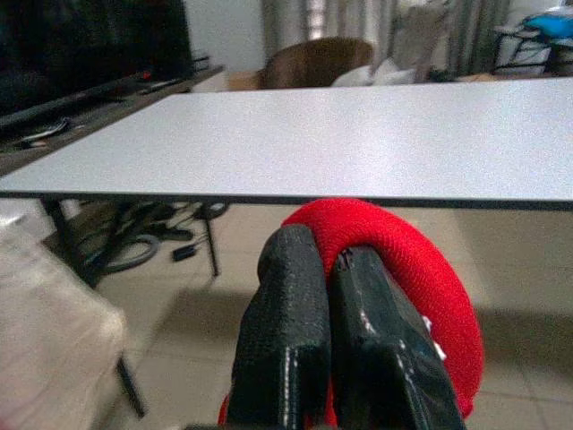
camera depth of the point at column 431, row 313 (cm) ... 8.6
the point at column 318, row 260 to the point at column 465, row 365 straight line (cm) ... 4.7
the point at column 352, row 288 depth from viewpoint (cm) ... 6.9
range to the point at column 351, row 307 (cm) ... 6.4
